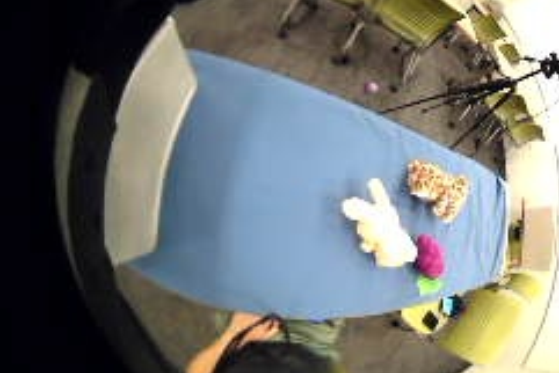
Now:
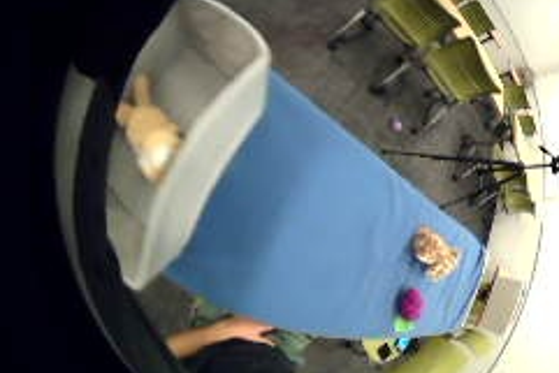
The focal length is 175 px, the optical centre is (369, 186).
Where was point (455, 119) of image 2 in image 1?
[434, 66]
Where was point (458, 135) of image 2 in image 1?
[441, 81]
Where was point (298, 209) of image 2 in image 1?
[249, 168]
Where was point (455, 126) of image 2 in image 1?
[436, 72]
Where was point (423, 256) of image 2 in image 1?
[420, 191]
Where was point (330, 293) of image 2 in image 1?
[316, 258]
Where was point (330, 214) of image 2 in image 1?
[288, 165]
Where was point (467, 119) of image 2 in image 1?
[446, 64]
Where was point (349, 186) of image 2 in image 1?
[303, 130]
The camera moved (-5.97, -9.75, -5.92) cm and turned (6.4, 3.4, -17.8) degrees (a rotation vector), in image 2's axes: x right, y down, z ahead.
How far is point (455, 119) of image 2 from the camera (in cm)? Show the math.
In image 1: (434, 66)
Lens distortion: too large to triangulate
Depth by eye ≈ 203.0 cm
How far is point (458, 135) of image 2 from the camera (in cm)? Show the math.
In image 1: (441, 81)
Lens distortion: too large to triangulate
Depth by eye ≈ 200.5 cm
